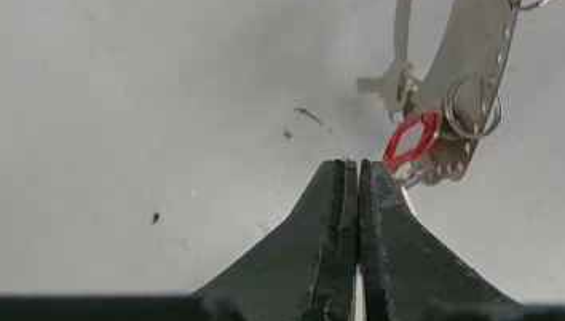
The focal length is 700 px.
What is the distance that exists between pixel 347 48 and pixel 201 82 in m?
0.085

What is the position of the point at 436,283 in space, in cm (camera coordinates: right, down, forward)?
(1.8, 1.4, 8.2)

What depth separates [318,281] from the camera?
0.085 meters

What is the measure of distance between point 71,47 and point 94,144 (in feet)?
0.183

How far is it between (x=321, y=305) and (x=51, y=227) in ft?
1.025

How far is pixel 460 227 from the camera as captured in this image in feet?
1.261

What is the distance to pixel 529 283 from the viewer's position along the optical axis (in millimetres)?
382

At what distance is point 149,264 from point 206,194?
0.045 m

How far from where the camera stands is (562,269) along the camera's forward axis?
38.5 centimetres

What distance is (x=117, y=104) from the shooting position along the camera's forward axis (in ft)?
1.251

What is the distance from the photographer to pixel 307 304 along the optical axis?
7.7 centimetres

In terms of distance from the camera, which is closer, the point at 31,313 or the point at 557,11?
the point at 31,313

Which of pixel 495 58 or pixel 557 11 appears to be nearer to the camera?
pixel 495 58

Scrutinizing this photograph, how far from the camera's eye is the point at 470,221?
386 mm

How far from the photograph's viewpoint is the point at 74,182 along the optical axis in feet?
1.217

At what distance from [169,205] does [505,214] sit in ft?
0.607

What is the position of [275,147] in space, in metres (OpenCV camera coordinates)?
(-0.003, -0.008, 0.385)

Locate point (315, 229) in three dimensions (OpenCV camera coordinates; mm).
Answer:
(5, 10, 104)

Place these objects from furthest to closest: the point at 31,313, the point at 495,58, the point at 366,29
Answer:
the point at 366,29
the point at 495,58
the point at 31,313

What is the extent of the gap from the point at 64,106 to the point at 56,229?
0.064 metres

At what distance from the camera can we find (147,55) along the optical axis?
0.388 m

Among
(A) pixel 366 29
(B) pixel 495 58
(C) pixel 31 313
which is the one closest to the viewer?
(C) pixel 31 313
